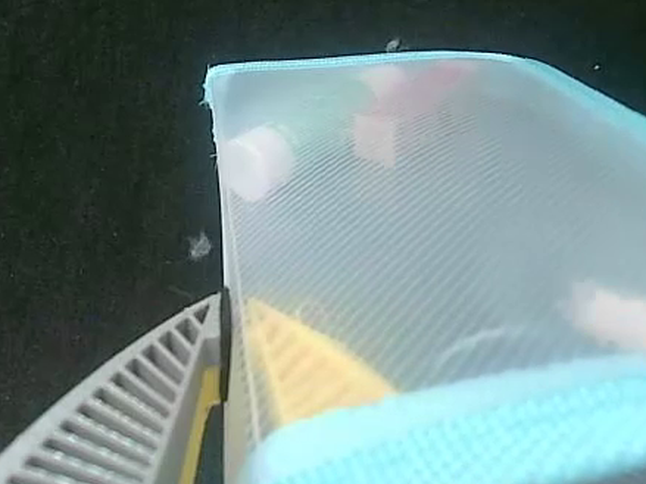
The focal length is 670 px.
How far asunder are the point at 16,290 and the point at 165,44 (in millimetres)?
106

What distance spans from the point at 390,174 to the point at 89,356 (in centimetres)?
12.9

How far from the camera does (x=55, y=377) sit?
246 mm

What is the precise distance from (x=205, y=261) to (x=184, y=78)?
2.69 inches

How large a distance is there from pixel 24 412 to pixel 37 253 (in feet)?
0.194

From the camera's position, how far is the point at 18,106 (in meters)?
0.242

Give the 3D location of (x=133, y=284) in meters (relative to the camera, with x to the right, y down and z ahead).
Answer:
(-0.070, 0.016, 0.246)

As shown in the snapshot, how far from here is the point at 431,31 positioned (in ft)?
0.824

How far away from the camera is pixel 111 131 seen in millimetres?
244

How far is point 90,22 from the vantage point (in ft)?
0.799

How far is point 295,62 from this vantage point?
0.812ft

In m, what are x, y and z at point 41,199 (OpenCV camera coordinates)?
(-0.104, -0.016, 0.243)

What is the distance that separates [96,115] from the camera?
244 mm

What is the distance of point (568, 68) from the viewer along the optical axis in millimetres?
254

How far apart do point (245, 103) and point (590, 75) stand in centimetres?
13.0

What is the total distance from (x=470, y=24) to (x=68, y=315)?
0.185 metres

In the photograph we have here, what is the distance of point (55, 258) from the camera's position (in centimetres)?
24.4

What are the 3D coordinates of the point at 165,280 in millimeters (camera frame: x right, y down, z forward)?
(-58, 14, 246)
